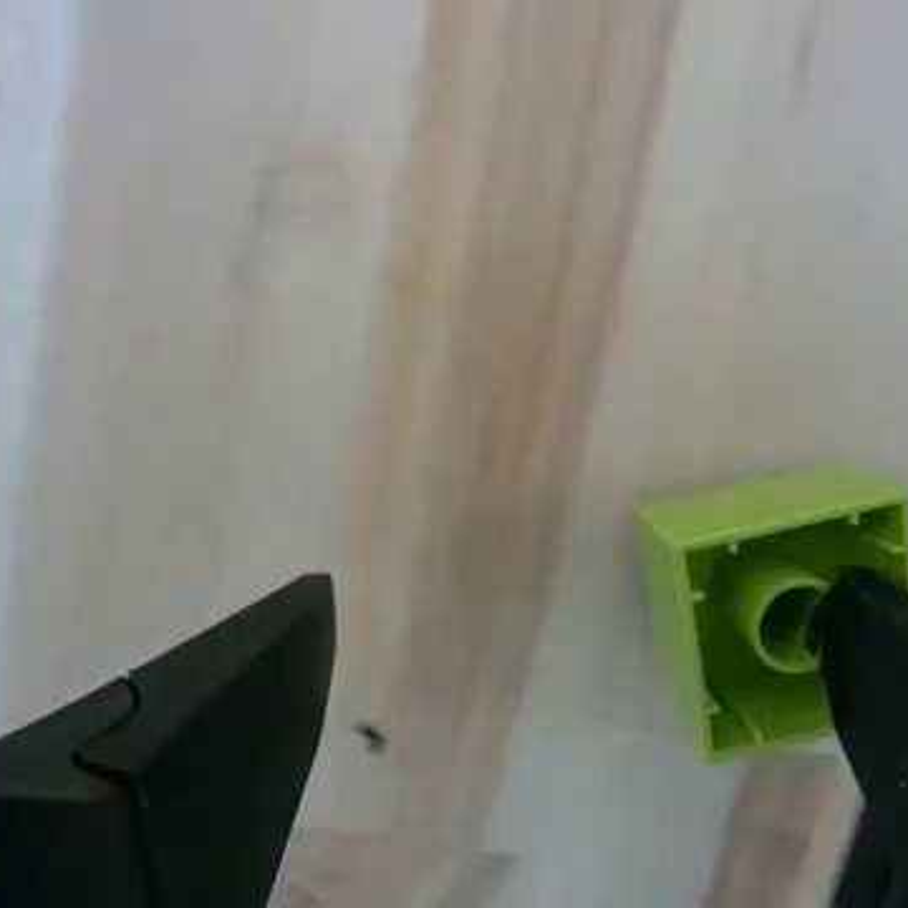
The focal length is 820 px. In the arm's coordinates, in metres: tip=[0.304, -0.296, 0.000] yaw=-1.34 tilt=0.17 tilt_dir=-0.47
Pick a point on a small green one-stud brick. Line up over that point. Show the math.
Small green one-stud brick: pixel (752, 543)
Where the gripper would land: (557, 572)
Error right in the image ≈ 0.026 m
Error up in the image ≈ 0.006 m
Image right, in the arm's axes = (cos(yaw), sin(yaw)) = (cos(-1.34), sin(-1.34)) = (0.229, -0.973)
Image up, in the arm's axes = (-sin(yaw), cos(yaw)) = (0.973, 0.229)
Move = error right × image right + error up × image up = 0.026 × (0.229, -0.973) + 0.006 × (0.973, 0.229) = (0.012, -0.024) m
New position = tip + move = (0.304, -0.296) + (0.012, -0.024) = (0.316, -0.320) m
Distance to move = √(0.012² + (-0.024)²) = 0.027 m
Lined up already (within 0.02 m)? 0.027 ≥ 0.02, so no
